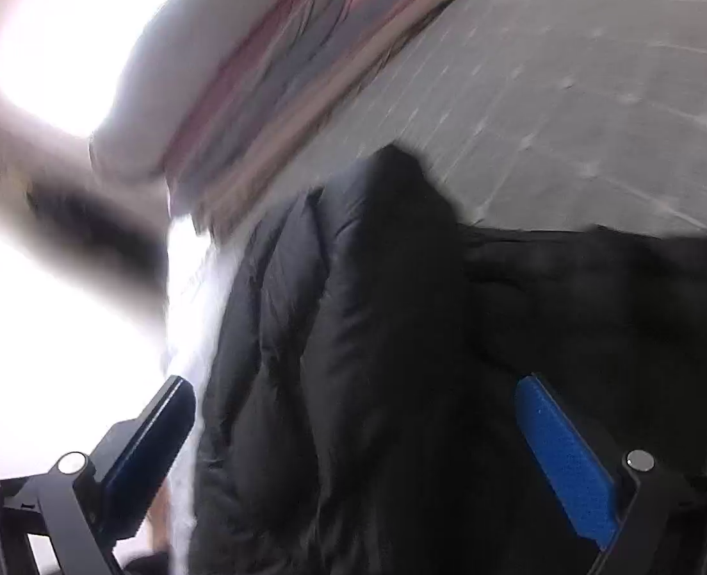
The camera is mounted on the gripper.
the spot at (219, 188) range from camera = 75.0 centimeters
the spot at (367, 79) range from camera = 57.9 centimeters
the spot at (469, 1) range from camera = 43.9 centimeters
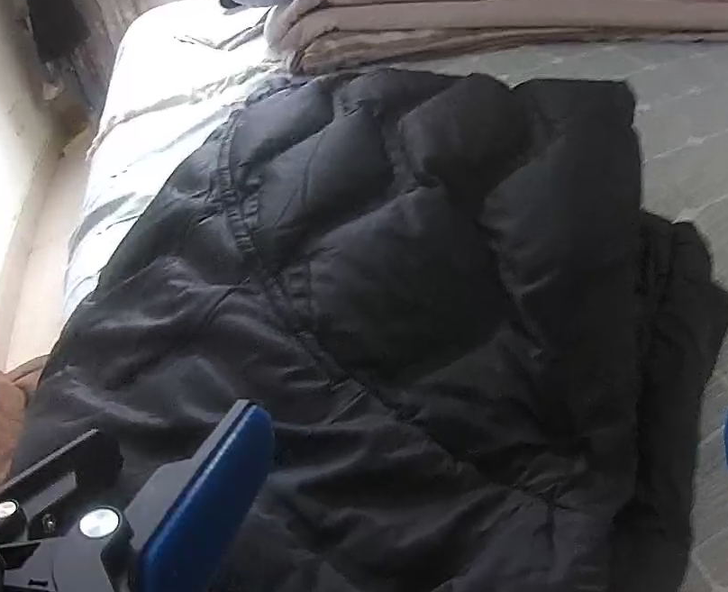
the spot at (377, 525) range from camera = 13.6 centimeters
the spot at (156, 396) range from camera = 18.5 centimeters
the spot at (169, 271) range from camera = 21.8 centimeters
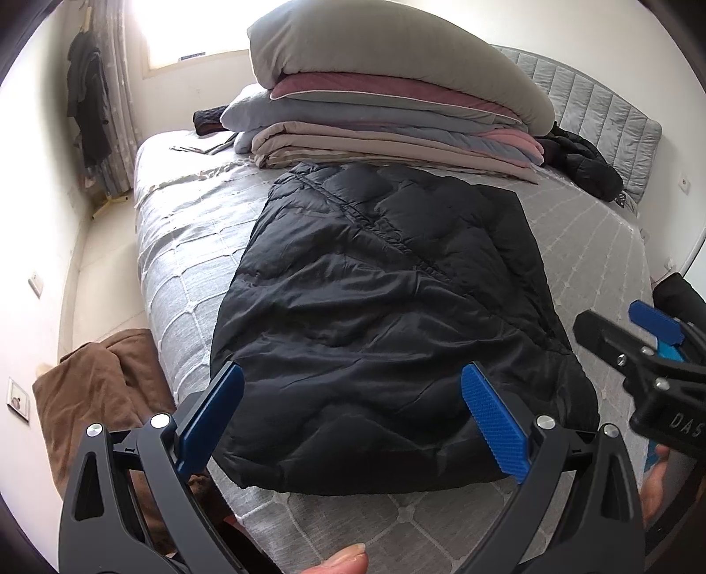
the spot at (244, 371) range from camera = 13.8 centimeters
the spot at (500, 80) range from camera = 45.8 centimeters
the spot at (342, 192) range from camera = 22.5 centimeters
